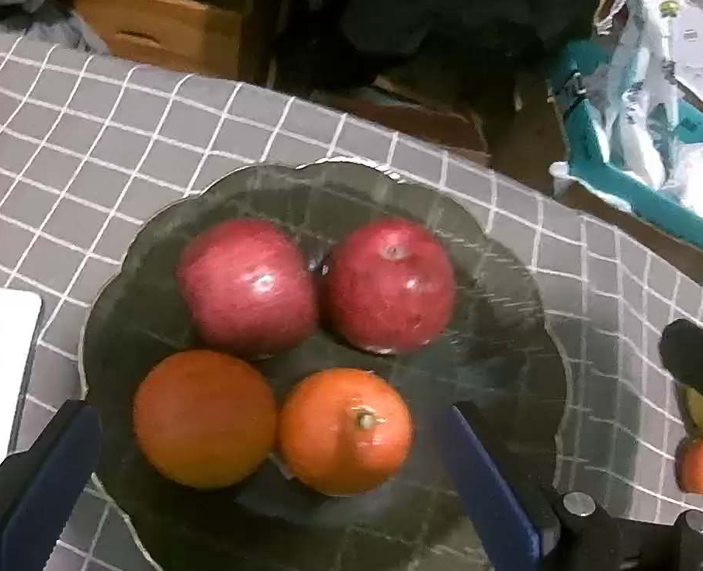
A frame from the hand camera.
**Question:** How far apart are the apples at [388, 285] and the spot at [270, 178] in real space, point to point?
**Answer:** Somewhere around 107 mm.

**Question:** How far apart, point to point, are the spot at [116, 309] and the spot at [483, 105]?
**Answer:** Roughly 738 mm in a straight line.

**Question:** In this image, which is closer: the apples at [388, 285] or the spot at [531, 138]?
**Answer:** The apples at [388, 285] is closer.

**Question:** If I'm looking through this camera, how far away is the spot at [270, 178]?
**Answer:** The camera is 282 mm from the spot at [270, 178].

**Question:** Check whether the distance from the camera to the spot at [49, 282] exceeds 480 mm. (Y/N)
**Answer:** N

